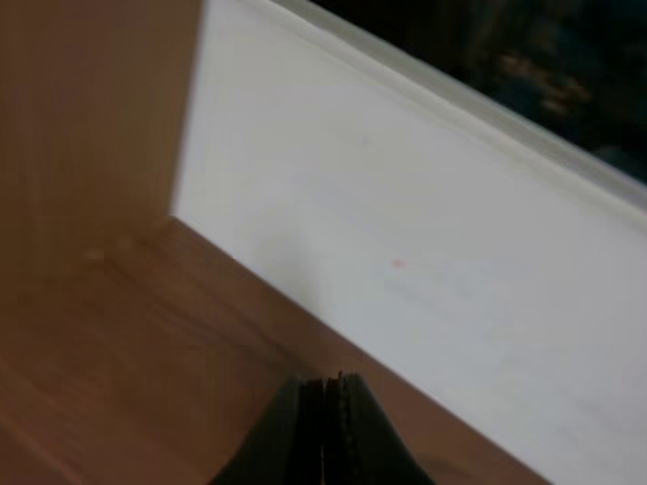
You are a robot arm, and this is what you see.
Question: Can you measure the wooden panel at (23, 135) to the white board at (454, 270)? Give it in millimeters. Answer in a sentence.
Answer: Between the wooden panel at (23, 135) and the white board at (454, 270), the distance is 472 millimeters.

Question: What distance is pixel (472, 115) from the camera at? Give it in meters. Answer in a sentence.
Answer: The z-distance from the camera to pixel (472, 115) is 0.439 meters.

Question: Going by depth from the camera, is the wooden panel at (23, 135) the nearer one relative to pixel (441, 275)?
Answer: Yes

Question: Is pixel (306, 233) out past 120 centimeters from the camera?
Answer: No

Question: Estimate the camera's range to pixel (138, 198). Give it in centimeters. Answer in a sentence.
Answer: Pixel (138, 198) is at a depth of 61.7 centimeters.

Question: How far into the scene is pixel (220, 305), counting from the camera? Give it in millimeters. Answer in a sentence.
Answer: Pixel (220, 305) lies at roughly 625 millimeters from the camera.

